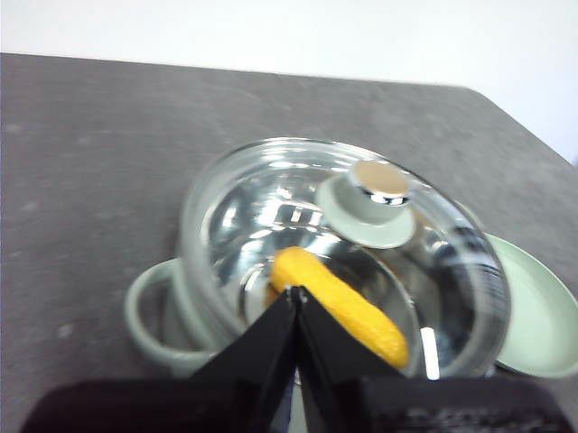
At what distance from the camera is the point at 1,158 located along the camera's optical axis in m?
0.46

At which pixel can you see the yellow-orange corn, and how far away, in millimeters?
(339, 302), 321 millimeters

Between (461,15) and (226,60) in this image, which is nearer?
(226,60)

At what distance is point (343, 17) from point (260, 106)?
27.0cm

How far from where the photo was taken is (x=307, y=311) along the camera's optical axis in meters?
0.11

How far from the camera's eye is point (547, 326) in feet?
1.60

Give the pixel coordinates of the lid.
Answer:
[344, 253]

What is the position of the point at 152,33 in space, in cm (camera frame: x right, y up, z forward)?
(-23.7, 30.4, 68.2)

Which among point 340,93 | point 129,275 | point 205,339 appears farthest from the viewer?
point 340,93

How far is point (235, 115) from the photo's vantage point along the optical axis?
650 mm

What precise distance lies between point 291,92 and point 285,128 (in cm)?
13.5

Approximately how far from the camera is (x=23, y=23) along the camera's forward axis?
60.1 centimetres

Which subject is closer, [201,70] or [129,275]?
[129,275]

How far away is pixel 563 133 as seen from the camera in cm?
132.3

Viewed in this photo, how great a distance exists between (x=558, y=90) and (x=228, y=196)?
1.20 meters

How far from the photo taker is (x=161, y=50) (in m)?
0.70

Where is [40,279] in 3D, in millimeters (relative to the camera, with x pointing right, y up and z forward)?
(-226, -55, 365)

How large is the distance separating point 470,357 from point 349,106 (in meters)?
0.60

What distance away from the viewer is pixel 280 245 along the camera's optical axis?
1.223 ft
